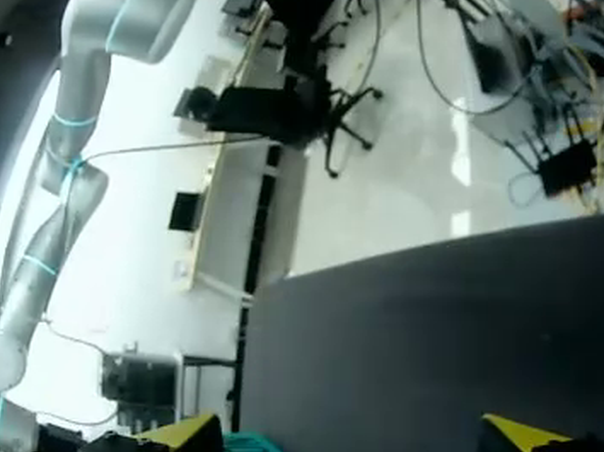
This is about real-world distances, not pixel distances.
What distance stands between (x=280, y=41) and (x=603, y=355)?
4.116m

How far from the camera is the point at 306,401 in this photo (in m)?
0.620

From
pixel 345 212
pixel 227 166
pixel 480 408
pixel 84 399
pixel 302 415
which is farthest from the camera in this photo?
pixel 227 166

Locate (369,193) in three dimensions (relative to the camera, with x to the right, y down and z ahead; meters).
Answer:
(0.377, -0.188, 2.020)

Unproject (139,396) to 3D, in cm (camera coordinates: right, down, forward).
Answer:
(-130.6, 123.9, 235.5)

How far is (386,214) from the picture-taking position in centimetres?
182.3

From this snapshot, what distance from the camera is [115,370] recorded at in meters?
2.339

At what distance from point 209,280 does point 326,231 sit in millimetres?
1170

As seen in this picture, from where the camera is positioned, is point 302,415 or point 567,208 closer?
point 302,415

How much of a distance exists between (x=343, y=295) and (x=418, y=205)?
3.718ft

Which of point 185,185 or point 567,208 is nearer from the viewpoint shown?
point 567,208

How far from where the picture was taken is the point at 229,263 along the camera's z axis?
10.939 ft

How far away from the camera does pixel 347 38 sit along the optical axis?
3069 millimetres

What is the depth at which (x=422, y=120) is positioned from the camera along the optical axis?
5.738ft

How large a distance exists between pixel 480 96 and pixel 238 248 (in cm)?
276.0

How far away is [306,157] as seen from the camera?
3.069 metres

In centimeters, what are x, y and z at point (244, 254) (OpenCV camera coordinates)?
(-54.8, 26.7, 341.5)

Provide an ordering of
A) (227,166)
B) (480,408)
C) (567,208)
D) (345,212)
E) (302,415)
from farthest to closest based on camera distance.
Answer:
(227,166) → (345,212) → (567,208) → (302,415) → (480,408)

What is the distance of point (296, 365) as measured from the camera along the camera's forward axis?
27.20 inches

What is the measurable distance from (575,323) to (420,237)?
4.357ft

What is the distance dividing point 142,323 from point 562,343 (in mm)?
3077

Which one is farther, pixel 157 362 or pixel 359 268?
pixel 157 362

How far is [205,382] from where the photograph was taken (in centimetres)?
290.2
